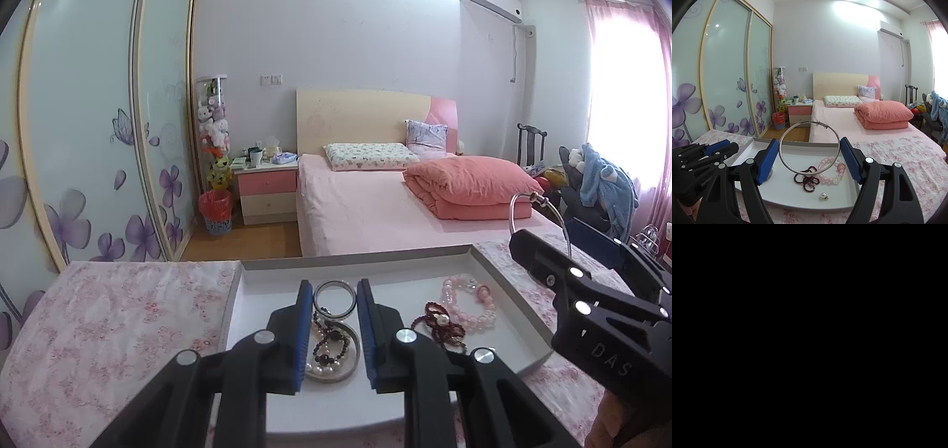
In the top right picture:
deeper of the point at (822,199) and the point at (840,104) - The point at (840,104).
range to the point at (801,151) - 0.3 meters.
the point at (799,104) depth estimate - 1.9 meters.
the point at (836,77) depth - 2.0 meters.
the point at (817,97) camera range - 2.1 meters.
